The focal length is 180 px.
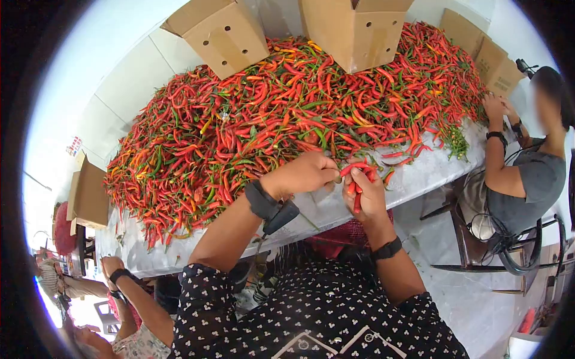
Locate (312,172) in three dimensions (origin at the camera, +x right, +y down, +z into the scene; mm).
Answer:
(13, -26, 277)

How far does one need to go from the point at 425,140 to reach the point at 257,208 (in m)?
0.437

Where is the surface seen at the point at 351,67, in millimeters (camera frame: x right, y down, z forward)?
(109, -285, 347)

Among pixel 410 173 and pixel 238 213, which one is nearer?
pixel 238 213

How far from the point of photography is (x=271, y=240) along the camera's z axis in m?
0.355

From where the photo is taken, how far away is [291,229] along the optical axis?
14.23 inches

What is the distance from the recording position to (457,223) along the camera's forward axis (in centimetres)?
62.7

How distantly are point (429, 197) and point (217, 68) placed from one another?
1.354m

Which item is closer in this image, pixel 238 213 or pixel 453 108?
pixel 238 213

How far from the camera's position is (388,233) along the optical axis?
310 millimetres

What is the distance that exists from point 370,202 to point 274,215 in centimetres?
16.5

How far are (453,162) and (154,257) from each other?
2.846 ft

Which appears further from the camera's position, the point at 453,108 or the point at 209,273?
the point at 453,108

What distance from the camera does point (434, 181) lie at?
0.361 metres

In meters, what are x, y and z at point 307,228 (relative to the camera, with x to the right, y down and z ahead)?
(0.007, 0.075, 0.360)

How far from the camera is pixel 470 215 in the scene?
563 millimetres

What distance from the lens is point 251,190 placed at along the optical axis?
26.7 cm

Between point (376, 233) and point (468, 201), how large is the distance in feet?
2.104

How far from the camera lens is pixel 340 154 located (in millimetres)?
399

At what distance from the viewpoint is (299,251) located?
21.00 inches

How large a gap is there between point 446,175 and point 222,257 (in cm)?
52.2
